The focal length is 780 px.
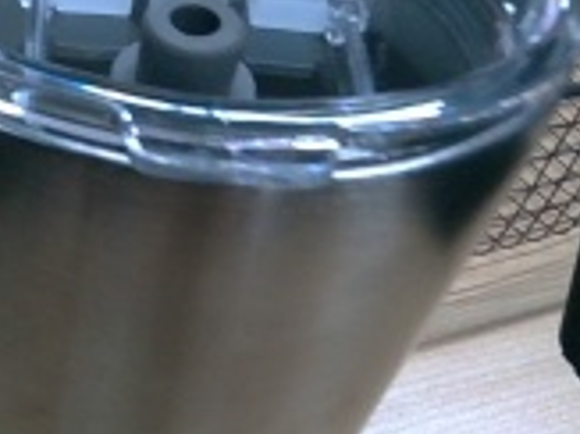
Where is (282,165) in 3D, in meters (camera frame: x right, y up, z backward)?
(-0.001, 0.004, -0.063)

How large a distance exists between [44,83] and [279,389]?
4.3cm

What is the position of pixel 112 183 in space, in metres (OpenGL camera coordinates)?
(-0.014, 0.003, -0.061)

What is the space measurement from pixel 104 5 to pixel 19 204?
0.03 metres

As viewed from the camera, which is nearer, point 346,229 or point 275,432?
point 346,229

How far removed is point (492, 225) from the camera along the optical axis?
0.32m

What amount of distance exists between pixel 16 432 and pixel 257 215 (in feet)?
0.15

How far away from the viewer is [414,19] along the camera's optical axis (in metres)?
0.11

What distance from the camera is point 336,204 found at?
6.7cm

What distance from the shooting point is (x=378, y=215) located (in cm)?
7.0

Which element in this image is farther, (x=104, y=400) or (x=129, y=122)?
(x=104, y=400)

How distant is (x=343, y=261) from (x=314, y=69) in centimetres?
3.1

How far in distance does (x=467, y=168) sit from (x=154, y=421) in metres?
0.04

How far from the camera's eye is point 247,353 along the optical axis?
7.8 centimetres

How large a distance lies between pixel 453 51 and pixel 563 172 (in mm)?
266

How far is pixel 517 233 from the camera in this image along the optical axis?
0.32 meters

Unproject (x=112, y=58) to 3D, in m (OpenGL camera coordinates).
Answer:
(-0.021, 0.018, -0.087)

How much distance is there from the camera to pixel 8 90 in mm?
59

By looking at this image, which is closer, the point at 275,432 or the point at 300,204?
the point at 300,204

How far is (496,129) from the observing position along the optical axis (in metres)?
0.07

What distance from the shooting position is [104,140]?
5.9 cm
